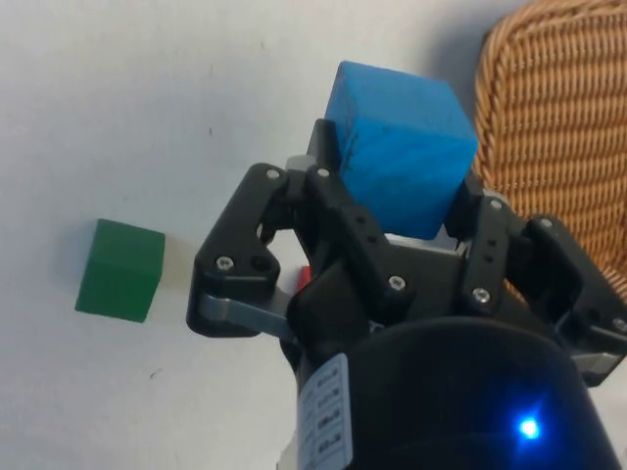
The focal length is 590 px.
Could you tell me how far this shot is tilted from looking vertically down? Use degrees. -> ~36°.
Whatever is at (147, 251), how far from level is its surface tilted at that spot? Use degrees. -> ~89°.
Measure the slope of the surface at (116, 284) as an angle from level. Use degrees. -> ~0°.
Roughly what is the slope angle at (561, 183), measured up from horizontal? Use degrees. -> ~1°.
